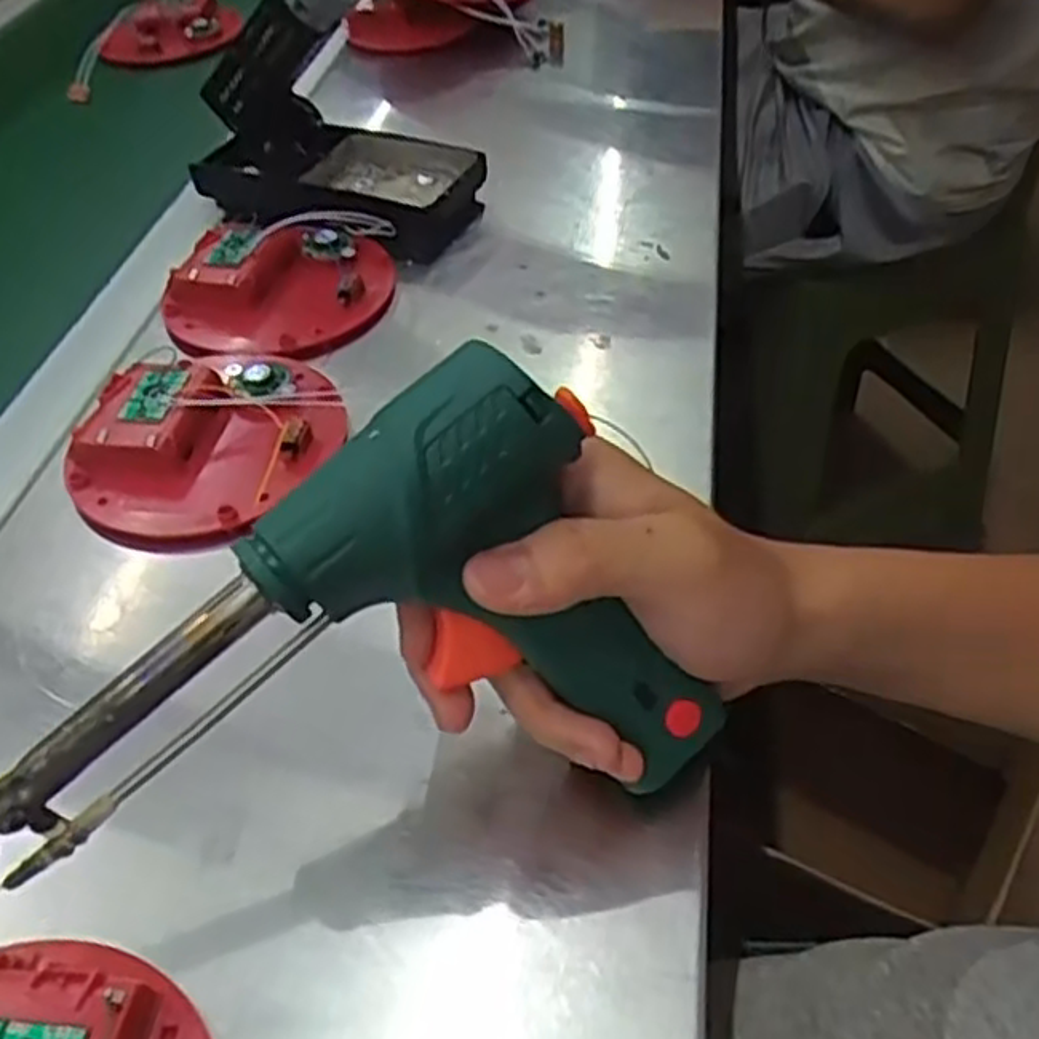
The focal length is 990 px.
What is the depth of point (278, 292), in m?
0.515
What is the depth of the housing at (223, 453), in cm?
44.5
